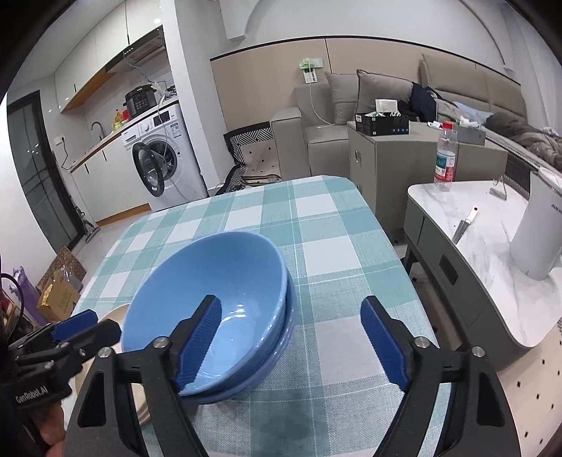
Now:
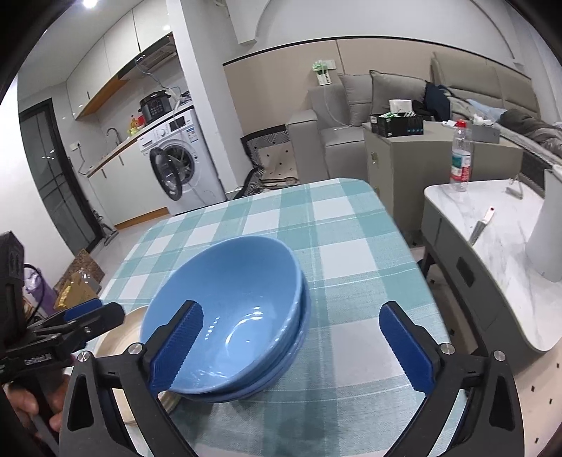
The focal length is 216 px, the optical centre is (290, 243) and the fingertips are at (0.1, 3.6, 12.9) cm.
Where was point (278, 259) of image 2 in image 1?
[263, 255]
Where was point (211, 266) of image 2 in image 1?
[195, 262]
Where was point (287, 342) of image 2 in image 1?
[273, 341]
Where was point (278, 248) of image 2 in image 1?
[263, 244]
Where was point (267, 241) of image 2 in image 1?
[252, 237]
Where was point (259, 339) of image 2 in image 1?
[243, 337]
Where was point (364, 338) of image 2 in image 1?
[349, 335]
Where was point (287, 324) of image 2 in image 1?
[273, 322]
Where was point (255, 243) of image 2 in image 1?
[239, 238]
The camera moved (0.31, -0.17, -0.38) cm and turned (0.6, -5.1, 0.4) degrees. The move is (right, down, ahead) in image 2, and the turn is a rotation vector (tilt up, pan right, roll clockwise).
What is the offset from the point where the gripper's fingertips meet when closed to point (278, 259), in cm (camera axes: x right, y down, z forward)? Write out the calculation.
Match in image 1: (263, 255)
Lens distortion: small
With the camera's turn undone = (263, 255) rotated by (-0.6, 5.1, -0.4) degrees = (282, 257)
Parallax in x = 282 - 278 = 4 px, too small to triangulate
Estimated depth: about 20.5 cm
Right of the camera = (x - centre x) * depth / focal length = (278 - 290) * 20.5 / 216 = -1.1 cm
Down from the camera = (y - centre y) * depth / focal length = (259 - 243) * 20.5 / 216 = 1.5 cm
From the fingertips = (right, down, depth) - fingertips = (-1.1, 1.5, 20.5) - (0.1, 3.6, 12.9) = (-1.2, -2.1, 7.6) cm
Is that point where the fingertips would close? no
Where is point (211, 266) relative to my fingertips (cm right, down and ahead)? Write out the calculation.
Match in image 1: (195, 262)
Lens distortion: small
With the camera's turn undone = (195, 262) rotated by (-0.6, 5.1, -0.4) degrees = (217, 264)
Parallax in x = 217 - 211 = 6 px, too small to triangulate
Estimated depth: about 24.0 cm
Right of the camera: about -9.3 cm
Down from the camera: about 2.8 cm
From the fingertips = (right, down, depth) - fingertips = (-9.3, 2.8, 24.0) - (0.1, 3.6, 12.9) = (-9.4, -0.8, 11.1) cm
Is that point where the fingertips would close? no
